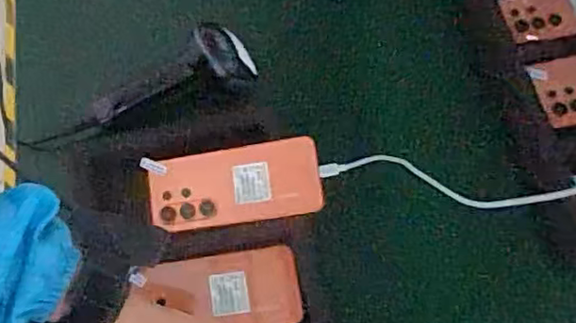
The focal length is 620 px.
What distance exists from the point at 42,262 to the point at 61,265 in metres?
0.015

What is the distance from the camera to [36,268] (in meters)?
0.359

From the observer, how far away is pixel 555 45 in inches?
28.77

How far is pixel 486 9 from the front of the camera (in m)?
0.736

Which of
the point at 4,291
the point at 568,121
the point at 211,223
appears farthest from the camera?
the point at 568,121

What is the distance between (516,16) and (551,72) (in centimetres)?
7.6

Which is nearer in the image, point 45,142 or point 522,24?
point 45,142

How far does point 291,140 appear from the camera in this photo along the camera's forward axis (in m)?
0.614

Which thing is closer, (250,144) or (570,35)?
(250,144)

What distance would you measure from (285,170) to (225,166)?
0.195 ft

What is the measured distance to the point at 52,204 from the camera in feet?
1.252

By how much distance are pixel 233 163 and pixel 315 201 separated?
90 mm

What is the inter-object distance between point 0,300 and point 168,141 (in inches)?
11.98

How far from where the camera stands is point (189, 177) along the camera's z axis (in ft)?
2.015

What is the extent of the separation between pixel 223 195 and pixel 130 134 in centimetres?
11.8

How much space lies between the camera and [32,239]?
35.9 centimetres

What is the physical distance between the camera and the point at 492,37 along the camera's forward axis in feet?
2.375

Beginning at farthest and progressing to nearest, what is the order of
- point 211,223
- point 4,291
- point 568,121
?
1. point 568,121
2. point 211,223
3. point 4,291

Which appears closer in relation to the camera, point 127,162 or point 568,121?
point 127,162

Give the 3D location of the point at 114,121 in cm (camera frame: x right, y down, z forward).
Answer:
(-17.9, -4.2, 62.8)

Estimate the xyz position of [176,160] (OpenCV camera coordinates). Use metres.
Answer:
(-0.113, -0.001, 0.621)

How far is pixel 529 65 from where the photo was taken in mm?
717

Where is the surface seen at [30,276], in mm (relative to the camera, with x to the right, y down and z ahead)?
(-154, 69, 356)
